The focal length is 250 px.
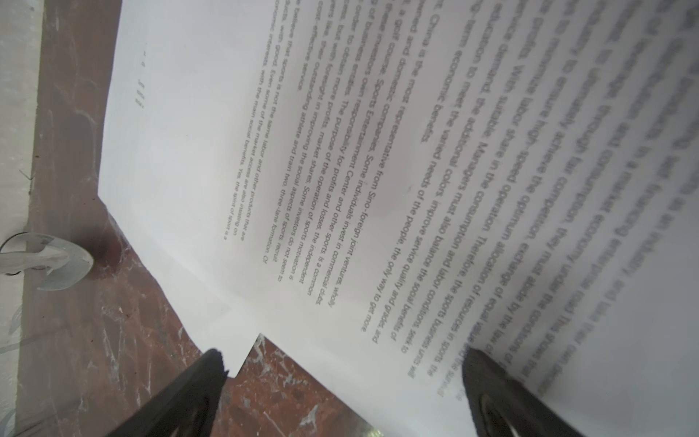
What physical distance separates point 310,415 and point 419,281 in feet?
0.322

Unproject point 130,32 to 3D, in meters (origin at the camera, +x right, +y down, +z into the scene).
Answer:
(-0.152, -0.127, 0.177)

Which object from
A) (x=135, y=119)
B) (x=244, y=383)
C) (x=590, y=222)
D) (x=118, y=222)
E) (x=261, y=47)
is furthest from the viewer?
(x=118, y=222)

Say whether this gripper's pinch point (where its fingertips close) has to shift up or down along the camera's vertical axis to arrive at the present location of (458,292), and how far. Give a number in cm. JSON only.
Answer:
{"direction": "up", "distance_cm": 2.5}

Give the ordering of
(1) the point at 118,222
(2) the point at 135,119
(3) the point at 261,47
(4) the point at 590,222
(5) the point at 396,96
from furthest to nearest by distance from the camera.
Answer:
(1) the point at 118,222, (2) the point at 135,119, (3) the point at 261,47, (5) the point at 396,96, (4) the point at 590,222

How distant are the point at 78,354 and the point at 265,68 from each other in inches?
16.19

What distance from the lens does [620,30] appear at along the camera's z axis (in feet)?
0.224

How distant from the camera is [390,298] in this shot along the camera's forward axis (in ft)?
0.352

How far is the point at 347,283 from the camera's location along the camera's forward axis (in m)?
0.116

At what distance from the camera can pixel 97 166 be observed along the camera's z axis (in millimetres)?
224

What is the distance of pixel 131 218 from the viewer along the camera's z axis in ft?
0.672

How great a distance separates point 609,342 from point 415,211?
0.070 meters

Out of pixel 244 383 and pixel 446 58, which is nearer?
pixel 446 58

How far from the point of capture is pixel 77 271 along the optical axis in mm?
235

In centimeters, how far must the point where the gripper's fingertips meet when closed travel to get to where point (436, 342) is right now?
4.1

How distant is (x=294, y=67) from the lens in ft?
0.385

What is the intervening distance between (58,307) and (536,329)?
0.503 metres

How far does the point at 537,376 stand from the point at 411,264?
0.178 ft

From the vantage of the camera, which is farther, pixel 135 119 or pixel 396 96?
pixel 135 119

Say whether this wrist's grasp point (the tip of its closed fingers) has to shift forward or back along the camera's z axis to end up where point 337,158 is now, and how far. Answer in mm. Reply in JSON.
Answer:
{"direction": "forward", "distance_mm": 18}

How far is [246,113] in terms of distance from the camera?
0.135 meters

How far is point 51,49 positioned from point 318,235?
34.6cm

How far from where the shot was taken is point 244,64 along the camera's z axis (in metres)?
0.132

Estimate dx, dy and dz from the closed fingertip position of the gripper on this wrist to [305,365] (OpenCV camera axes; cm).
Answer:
(-1.8, 2.3, 4.0)

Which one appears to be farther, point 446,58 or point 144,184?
point 144,184

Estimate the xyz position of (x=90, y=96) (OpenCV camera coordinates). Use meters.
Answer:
(-0.221, -0.103, 0.217)

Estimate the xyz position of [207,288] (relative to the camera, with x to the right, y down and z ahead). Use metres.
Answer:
(-0.090, 0.044, 0.166)
